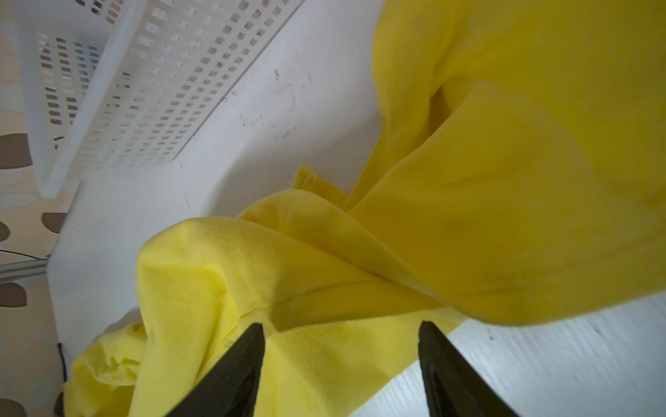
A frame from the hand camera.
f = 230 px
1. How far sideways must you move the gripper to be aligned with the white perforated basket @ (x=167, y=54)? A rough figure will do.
128 mm to the left
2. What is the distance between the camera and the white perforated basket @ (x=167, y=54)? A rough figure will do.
173 mm
